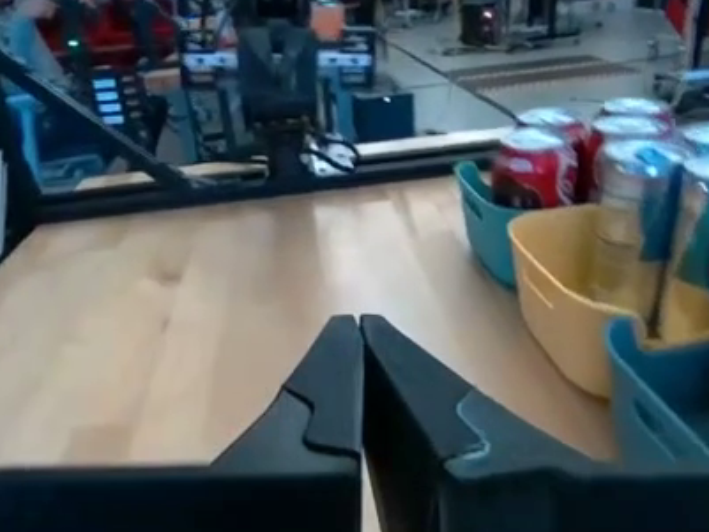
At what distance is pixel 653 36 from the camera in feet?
15.662

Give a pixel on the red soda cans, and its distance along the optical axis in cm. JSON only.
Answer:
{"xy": [533, 167], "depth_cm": 47.6}

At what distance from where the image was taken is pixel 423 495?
0.226ft

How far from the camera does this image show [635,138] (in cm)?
41.5

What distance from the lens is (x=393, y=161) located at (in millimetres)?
809

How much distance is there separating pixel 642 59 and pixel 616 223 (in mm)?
4917

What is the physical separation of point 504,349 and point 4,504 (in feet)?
1.405

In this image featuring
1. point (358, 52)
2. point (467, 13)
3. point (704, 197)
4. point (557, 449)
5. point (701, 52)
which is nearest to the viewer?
point (557, 449)

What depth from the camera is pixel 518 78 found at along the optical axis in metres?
4.575

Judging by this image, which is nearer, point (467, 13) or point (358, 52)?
point (358, 52)

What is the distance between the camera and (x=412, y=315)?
0.489 meters

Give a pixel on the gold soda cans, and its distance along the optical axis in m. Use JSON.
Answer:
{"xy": [635, 200], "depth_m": 0.393}

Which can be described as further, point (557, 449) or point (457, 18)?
point (457, 18)

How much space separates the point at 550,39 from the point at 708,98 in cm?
166.7

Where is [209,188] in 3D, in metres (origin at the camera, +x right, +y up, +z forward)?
(-0.196, 0.105, 0.760)

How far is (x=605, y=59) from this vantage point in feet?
15.720

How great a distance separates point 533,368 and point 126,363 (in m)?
0.312

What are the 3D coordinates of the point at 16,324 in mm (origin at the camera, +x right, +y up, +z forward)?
(-321, -56, 521)

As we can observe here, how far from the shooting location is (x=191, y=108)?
216.4 centimetres
